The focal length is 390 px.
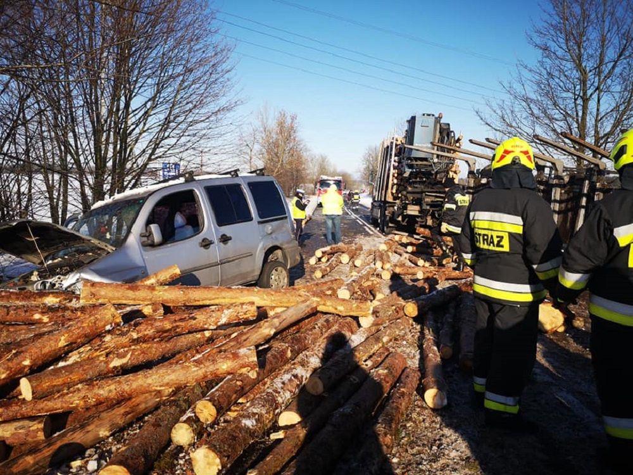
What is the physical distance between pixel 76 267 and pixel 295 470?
11.8 feet

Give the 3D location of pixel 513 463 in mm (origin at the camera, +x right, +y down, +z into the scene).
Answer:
(1476, 1694, 2893)

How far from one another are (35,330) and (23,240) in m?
1.61

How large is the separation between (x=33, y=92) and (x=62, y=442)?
19.3 ft

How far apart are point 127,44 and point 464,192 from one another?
331 inches

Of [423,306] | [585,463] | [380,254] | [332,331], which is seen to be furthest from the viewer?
[380,254]

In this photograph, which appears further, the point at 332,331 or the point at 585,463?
the point at 332,331

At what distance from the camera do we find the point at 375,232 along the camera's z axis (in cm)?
1680

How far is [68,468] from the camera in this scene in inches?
109

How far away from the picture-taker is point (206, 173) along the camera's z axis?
677cm

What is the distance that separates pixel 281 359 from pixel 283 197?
4.08m

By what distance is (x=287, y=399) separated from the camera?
3285 mm

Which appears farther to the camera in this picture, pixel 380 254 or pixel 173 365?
pixel 380 254

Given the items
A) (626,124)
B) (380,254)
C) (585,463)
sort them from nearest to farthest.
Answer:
(585,463) < (380,254) < (626,124)

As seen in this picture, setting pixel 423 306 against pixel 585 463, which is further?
pixel 423 306

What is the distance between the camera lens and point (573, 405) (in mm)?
3693

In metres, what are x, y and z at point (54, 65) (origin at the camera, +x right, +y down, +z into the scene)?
(-3.11, -2.04, 4.58)

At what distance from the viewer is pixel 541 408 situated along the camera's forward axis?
3672 mm

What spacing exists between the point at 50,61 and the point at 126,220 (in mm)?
3284

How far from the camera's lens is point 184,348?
368 centimetres

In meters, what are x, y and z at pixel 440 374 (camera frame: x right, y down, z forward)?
(1.25, 1.37, 3.88)

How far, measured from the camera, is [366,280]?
7.29 meters

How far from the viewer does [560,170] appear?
824 centimetres
